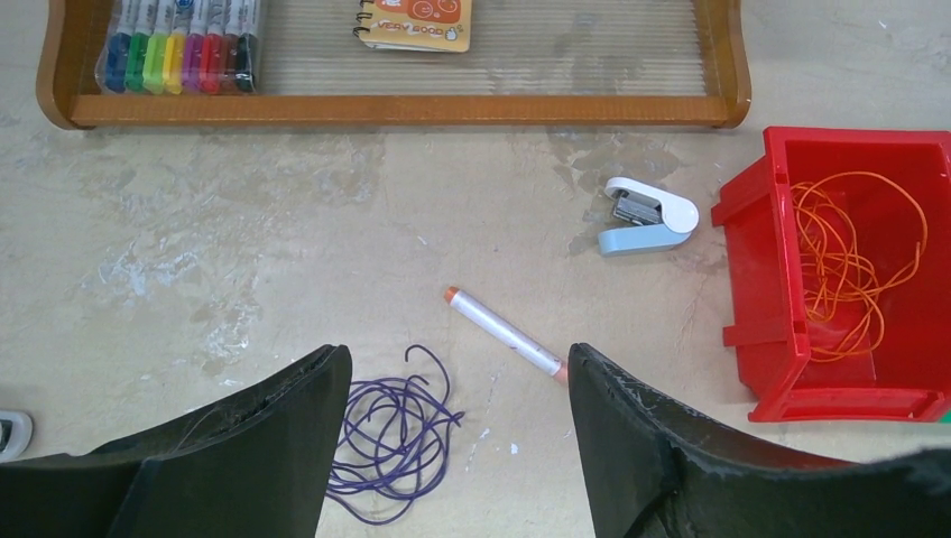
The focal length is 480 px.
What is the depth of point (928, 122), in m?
0.389
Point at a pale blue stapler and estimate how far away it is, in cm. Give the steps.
Pixel: (658, 213)
Opposite edges: (613, 216), (694, 229)
Apparent size = √((694 - 613)² + (229 - 216)²) = 82 px
True size ≈ 5.5 cm
Depth = focal length × true size / apparent size = 480 × 5.5 / 82 = 32.2 cm
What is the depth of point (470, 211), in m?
0.355
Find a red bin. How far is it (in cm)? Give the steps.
Pixel: (913, 381)
Opposite edges: (831, 130), (831, 418)
Apparent size = 418 - 130 = 288 px
True size ≈ 18.1 cm
Depth = focal length × true size / apparent size = 480 × 18.1 / 288 = 30.2 cm
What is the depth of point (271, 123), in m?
0.344
